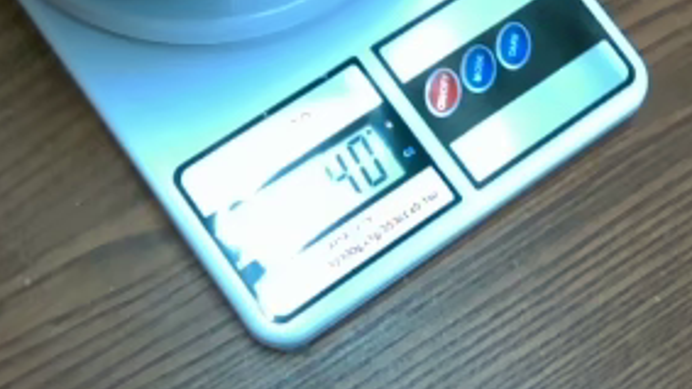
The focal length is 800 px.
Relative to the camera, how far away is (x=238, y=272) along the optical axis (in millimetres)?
230

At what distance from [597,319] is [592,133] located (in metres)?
0.058

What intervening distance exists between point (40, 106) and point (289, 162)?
90mm

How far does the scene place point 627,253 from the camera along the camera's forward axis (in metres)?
0.251

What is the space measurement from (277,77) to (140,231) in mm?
64

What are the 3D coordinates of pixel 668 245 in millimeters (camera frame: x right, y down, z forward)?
(104, 17, 252)

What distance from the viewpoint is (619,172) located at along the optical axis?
261 millimetres

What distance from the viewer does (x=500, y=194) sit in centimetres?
24.2

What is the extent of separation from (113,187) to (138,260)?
26 millimetres

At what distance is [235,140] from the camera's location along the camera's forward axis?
0.242 meters

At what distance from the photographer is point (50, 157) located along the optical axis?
0.261 m

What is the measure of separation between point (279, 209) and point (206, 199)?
2.2 centimetres

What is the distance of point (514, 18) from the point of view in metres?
0.260

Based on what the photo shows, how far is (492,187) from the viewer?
0.796ft

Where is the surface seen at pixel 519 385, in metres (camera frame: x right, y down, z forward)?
(0.053, 0.058, 0.234)

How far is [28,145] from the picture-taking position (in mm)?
263

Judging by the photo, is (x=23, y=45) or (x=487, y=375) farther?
(x=23, y=45)

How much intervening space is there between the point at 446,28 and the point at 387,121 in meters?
0.037

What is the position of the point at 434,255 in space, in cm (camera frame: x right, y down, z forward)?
(2.8, 2.0, 25.1)

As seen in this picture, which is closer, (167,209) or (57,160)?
(167,209)

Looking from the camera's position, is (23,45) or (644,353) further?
(23,45)
